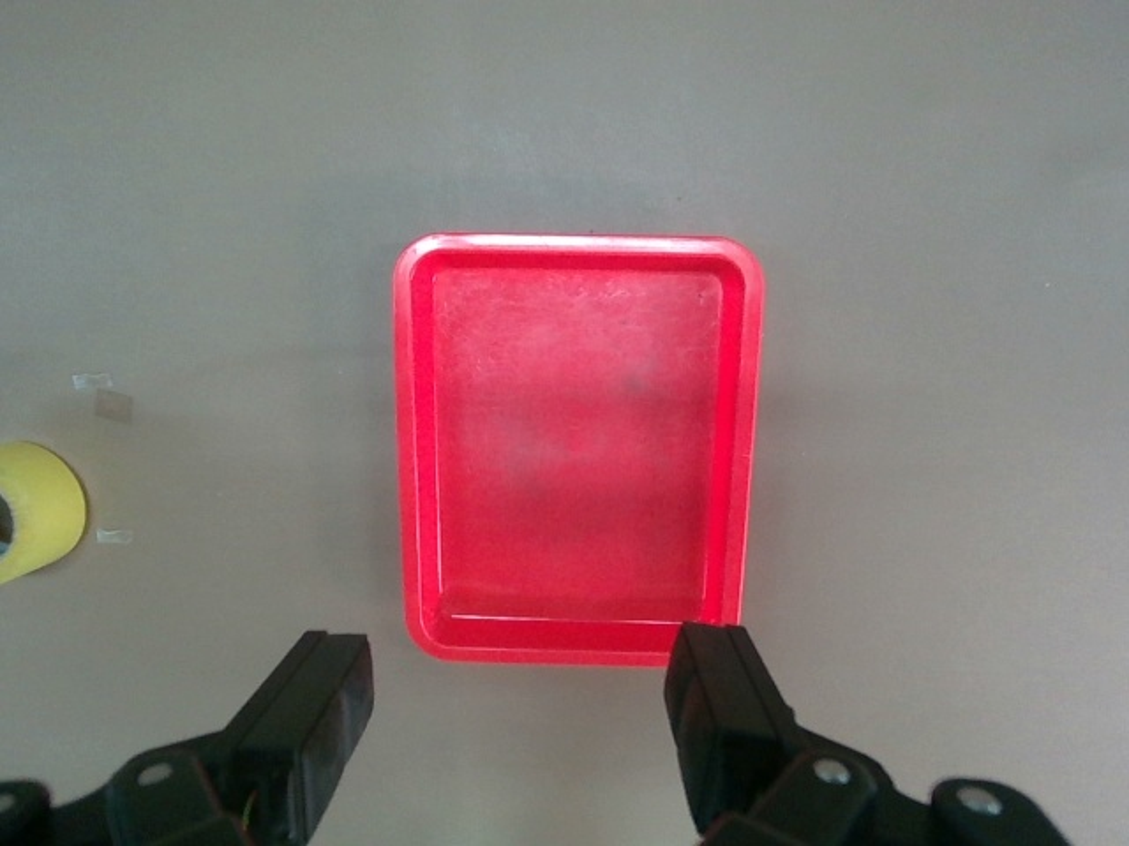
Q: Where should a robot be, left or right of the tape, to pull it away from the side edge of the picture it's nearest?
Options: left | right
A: right
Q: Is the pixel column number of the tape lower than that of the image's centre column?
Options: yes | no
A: yes
